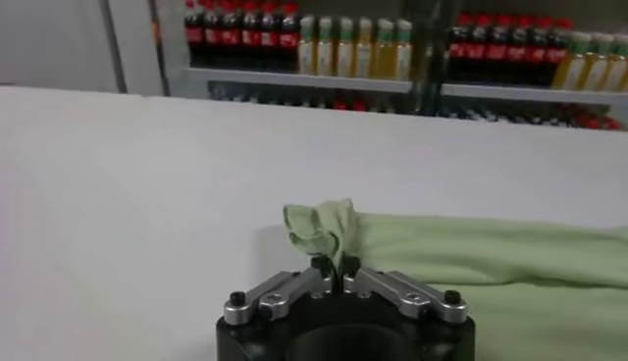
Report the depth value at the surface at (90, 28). 1.79 m from the camera.
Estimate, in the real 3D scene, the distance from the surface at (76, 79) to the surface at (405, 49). Roughly 1.96 m.
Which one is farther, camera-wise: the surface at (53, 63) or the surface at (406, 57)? The surface at (53, 63) is the farther one.
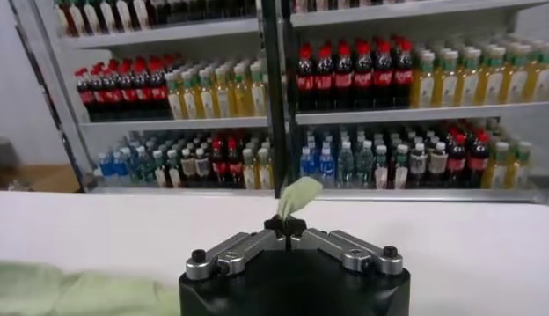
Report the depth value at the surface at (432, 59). 1.00 m from the camera.
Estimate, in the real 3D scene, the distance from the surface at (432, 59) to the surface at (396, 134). Roughly 0.34 m.
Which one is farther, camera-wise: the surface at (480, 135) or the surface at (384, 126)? The surface at (384, 126) is the farther one.
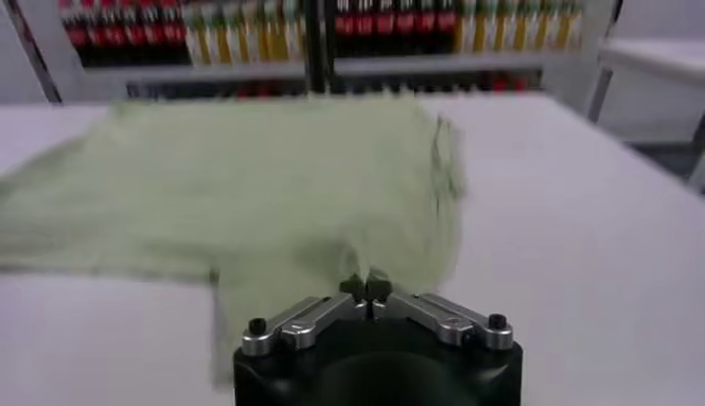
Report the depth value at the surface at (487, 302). 0.27 m from the camera.
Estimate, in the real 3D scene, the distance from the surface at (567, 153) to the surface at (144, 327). Roughly 0.50 m.
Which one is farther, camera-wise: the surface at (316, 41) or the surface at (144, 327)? The surface at (316, 41) is the farther one.
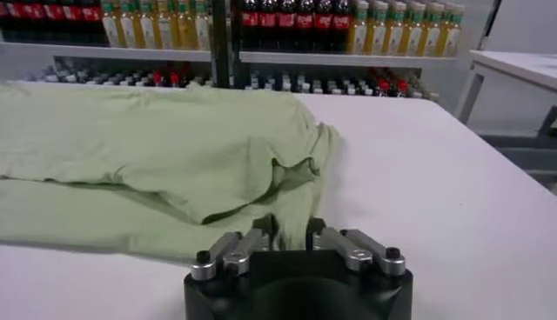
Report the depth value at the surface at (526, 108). 2.00 m from the camera.
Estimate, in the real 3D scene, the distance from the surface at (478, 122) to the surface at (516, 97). Roughly 0.27 m.
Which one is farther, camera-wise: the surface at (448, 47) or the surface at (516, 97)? The surface at (516, 97) is the farther one.
